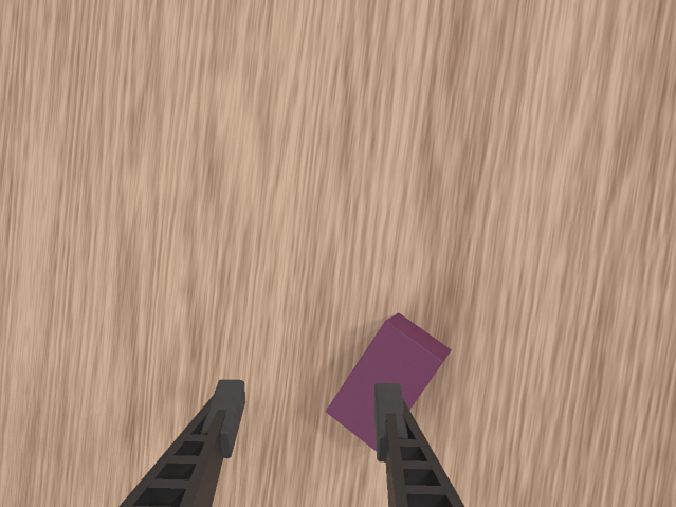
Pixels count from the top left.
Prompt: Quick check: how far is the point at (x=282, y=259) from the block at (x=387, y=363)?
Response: approximately 7.4 cm

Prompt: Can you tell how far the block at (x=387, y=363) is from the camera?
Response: approximately 24.1 cm

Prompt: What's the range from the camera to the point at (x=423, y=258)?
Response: approximately 26.1 cm

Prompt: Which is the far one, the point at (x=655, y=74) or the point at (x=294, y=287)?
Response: the point at (x=294, y=287)

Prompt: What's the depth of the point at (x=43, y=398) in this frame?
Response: approximately 32.8 cm

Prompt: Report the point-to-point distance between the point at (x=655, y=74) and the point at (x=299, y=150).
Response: approximately 14.9 cm

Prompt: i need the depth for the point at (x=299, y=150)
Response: approximately 27.7 cm

